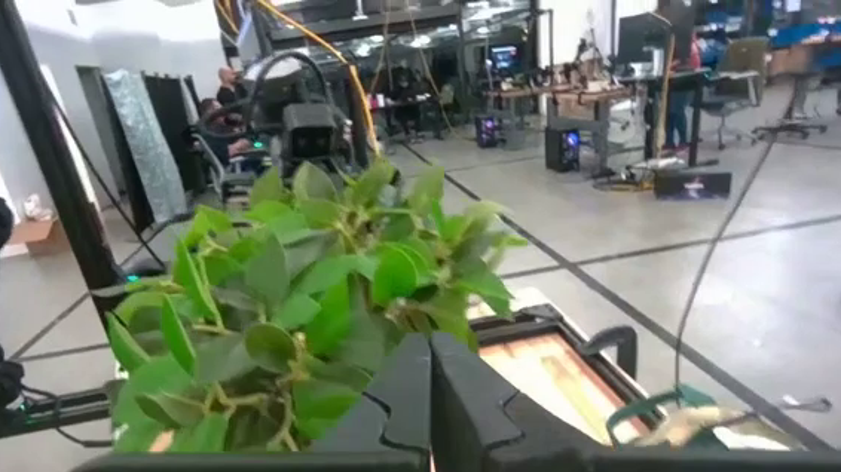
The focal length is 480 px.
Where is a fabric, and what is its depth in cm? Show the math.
Position in the image: (152, 155)
Edges: (131, 149), (164, 137)
Size in pixels = sqrt((164 - 131)^2 + (149 - 137)^2) = 35 px
Real size ≈ 35.9 cm
Distance = focal length * real size / size in pixels = 480 * 35.9 / 35 = 492.3 cm
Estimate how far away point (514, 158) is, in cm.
622.5
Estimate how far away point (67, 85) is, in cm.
535.4
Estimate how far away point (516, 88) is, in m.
6.22
